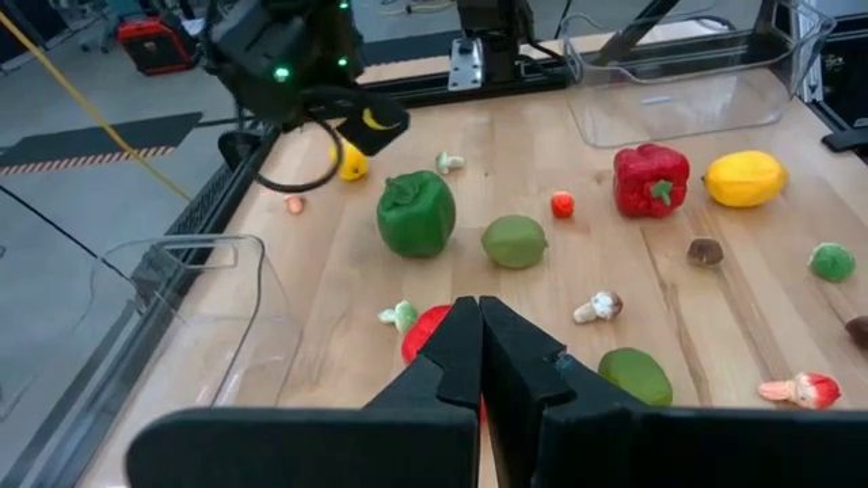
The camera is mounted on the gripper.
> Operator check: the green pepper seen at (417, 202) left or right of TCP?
left
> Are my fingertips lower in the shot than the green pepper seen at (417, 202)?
yes
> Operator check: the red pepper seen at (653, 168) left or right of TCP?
right
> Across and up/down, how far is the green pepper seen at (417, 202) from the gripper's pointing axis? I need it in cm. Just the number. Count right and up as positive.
-3.1, -4.6
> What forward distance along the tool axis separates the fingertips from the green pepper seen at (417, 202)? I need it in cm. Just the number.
31.0
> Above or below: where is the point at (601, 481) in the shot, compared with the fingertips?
below
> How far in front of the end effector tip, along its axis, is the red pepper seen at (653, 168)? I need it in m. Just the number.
0.321
